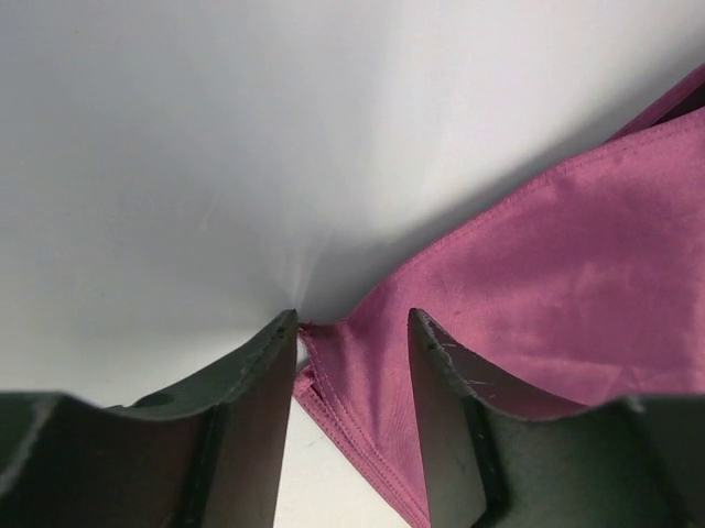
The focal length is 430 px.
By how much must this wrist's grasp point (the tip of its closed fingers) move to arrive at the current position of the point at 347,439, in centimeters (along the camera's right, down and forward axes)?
(-0.1, 5.4, 2.5)

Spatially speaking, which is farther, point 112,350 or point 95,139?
point 112,350

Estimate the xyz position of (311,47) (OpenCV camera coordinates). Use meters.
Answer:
(-0.012, -0.060, 0.120)

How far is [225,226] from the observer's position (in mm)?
129

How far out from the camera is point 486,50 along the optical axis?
5.50 inches

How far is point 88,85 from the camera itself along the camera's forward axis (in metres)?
0.104

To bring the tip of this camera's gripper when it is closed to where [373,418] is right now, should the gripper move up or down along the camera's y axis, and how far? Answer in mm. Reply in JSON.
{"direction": "down", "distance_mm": 46}

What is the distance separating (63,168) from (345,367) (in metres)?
0.110

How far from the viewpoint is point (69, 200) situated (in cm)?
11.1

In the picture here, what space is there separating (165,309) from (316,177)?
61 millimetres

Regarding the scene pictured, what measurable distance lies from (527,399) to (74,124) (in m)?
0.118

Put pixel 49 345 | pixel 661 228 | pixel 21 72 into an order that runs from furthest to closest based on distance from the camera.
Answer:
pixel 661 228, pixel 49 345, pixel 21 72

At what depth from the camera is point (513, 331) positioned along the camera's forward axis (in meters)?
0.190

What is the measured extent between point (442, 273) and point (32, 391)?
0.460ft

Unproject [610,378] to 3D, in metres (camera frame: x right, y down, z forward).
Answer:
(0.128, 0.058, 0.213)

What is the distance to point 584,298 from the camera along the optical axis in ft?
0.647

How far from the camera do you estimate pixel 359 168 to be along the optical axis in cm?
13.8

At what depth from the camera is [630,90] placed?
0.551 ft

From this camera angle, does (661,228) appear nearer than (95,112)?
No

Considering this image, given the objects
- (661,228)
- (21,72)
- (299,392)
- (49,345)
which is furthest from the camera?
(661,228)

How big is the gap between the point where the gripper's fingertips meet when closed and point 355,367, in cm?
2.9

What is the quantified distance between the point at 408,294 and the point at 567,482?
0.390 ft

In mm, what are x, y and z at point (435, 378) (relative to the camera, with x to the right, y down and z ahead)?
(19, 27, 102)

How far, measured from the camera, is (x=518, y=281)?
0.187m

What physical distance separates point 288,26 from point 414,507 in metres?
0.207

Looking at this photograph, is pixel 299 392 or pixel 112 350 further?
pixel 299 392

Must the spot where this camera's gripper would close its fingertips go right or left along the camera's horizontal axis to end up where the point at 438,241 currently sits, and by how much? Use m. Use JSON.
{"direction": "right", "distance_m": 0.034}
